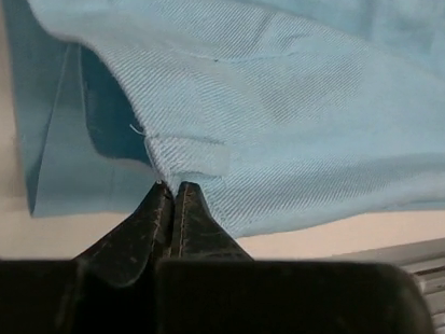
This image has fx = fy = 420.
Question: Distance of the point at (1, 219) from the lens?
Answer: 24.3 cm

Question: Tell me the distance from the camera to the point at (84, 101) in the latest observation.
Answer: 21.2 cm

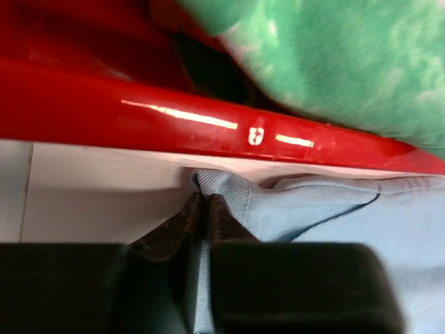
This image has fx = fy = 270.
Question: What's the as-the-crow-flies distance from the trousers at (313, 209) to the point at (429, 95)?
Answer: 11.7 cm

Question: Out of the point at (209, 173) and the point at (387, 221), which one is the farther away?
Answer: the point at (387, 221)

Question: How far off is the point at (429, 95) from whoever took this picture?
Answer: 9.2 cm

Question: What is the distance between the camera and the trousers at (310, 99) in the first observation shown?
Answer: 24.3 cm

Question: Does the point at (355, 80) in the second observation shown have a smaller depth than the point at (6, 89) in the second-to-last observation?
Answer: yes

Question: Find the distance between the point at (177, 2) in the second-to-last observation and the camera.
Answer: 21.9 cm

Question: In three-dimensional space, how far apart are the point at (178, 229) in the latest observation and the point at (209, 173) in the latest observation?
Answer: 5.8 cm

